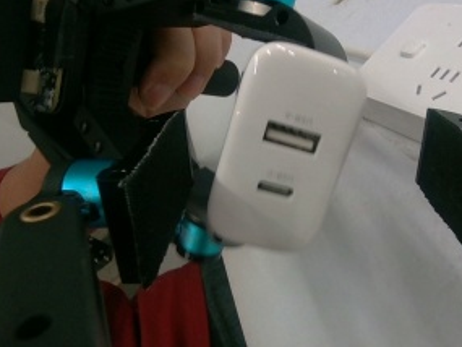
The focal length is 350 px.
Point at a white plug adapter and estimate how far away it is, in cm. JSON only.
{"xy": [302, 89], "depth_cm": 10.1}
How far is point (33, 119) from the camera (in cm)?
13.9
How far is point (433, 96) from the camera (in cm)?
19.3
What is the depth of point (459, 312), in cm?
15.1
